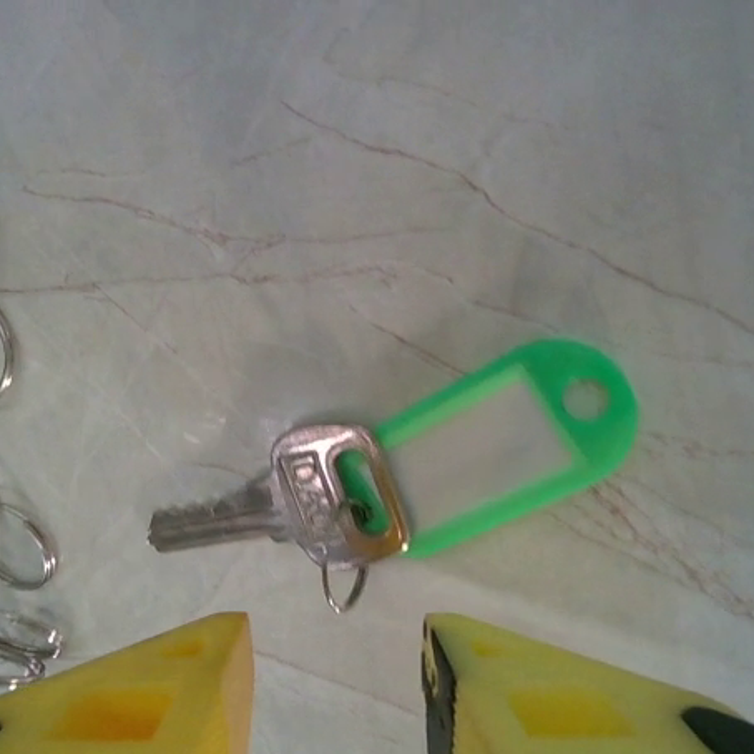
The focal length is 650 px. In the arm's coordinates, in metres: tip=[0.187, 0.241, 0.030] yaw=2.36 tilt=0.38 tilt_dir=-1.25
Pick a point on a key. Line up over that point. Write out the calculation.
Key: at (299, 499)
Where the gripper would land: (375, 571)
Offset right in the image ~ -0.014 m
Offset up in the image ~ 0.011 m
Image right, in the arm's axes = (cos(yaw), sin(yaw)) = (cos(2.36), sin(2.36)) = (-0.710, 0.704)
Image up, in the arm's axes = (-sin(yaw), cos(yaw)) = (-0.704, -0.710)
Move = offset right * image right + offset up * image up = -0.014 * (-0.710, 0.704) + 0.011 * (-0.704, -0.710) = (0.002, -0.018) m
Goal = tip + move = (0.187, 0.241) + (0.002, -0.018) = (0.189, 0.223) m
Distance to move = sqrt(0.002**2 + (-0.018)**2) = 0.018 m
Lined up to begin with (within 0.02 m)? 0.018 < 0.02, so yes
